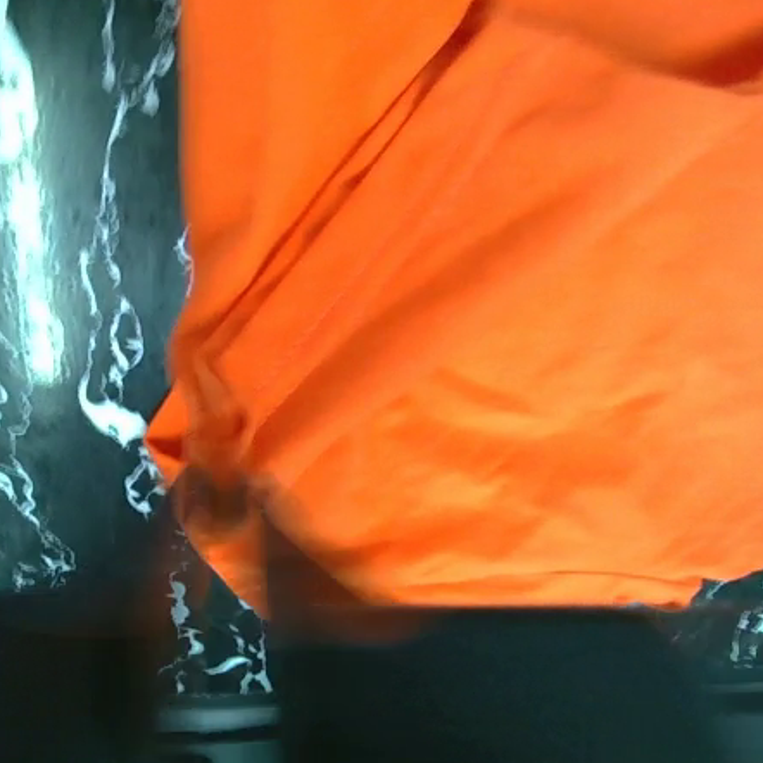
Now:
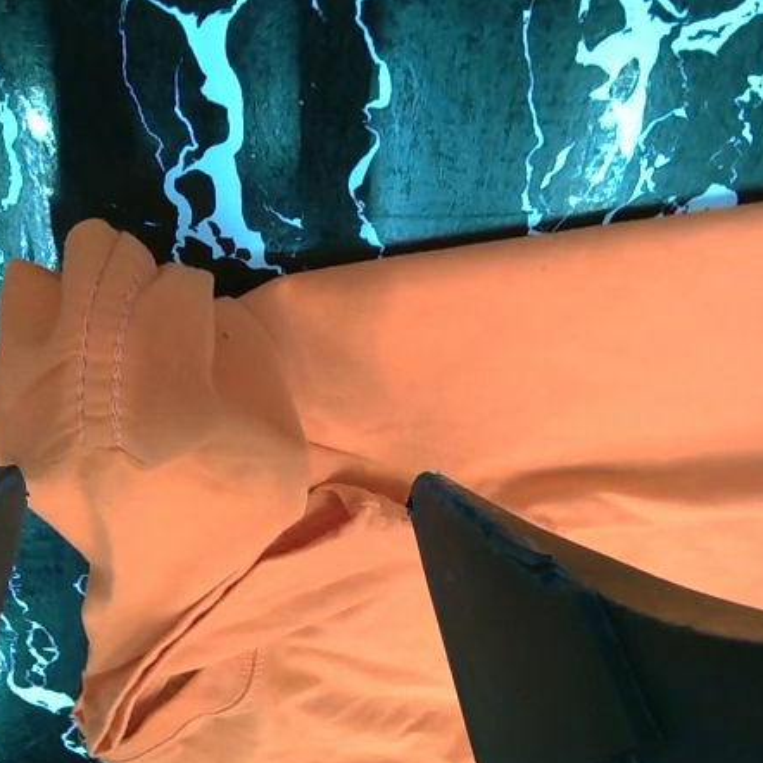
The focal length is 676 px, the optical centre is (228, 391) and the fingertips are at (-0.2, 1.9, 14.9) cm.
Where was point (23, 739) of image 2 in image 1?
[83, 486]
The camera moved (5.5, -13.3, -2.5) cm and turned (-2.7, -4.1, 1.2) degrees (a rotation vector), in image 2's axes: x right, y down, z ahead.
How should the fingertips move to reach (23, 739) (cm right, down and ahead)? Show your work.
Match in image 1: (83, 486)
Lens distortion: small
Corrected for the turn = (83, 486) rotated by (2.7, 4.1, -1.2) degrees = (135, 455)
Disparity in y = 455 - 739 = -284 px
Pixels from centre = 455 - 391 = 64 px
Depth = (focal length * move down - pixels from centre * move ahead) / disparity = (676 * (-13.3) - 64 * (-2.5)) / (-284) = (-8990.8 - (-160)) / (-284) = -8830.8 / (-284) = 31.1 cm
Right of the camera ≈ -9.6 cm
Down from the camera ≈ 16.2 cm
From the fingertips = (right, down, depth) - fingertips = (-9.6, 16.2, 31.1) - (-0.2, 1.9, 14.9) = (-9.4, 14.3, 16.2) cm
Between the fingers? no
